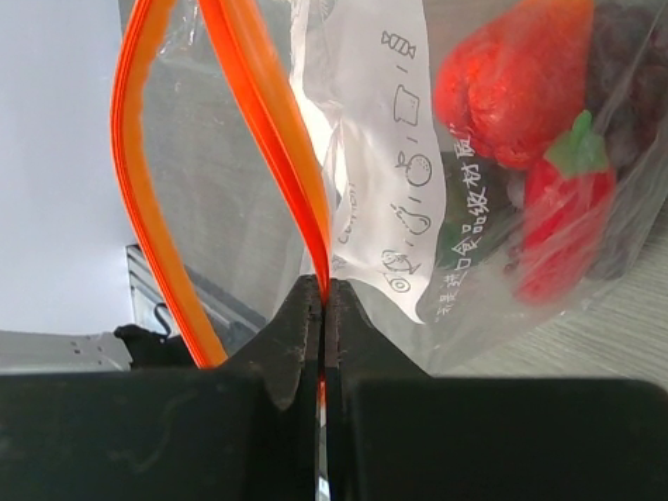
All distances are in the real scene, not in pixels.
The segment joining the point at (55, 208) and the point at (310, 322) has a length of 0.844 m.
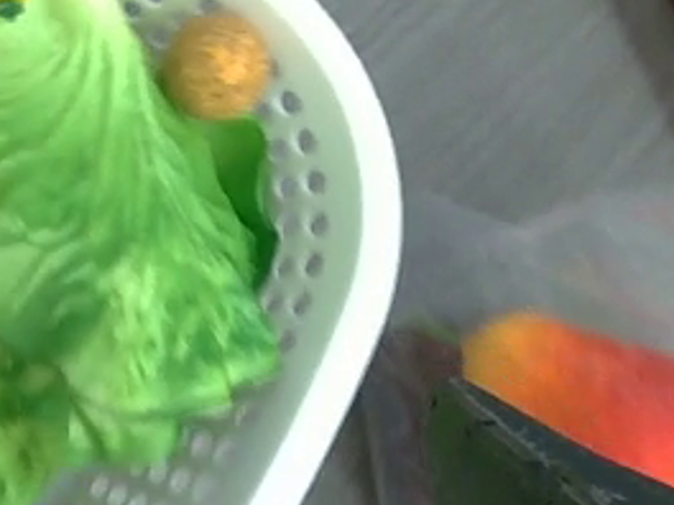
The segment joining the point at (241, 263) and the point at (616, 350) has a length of 0.106 m.
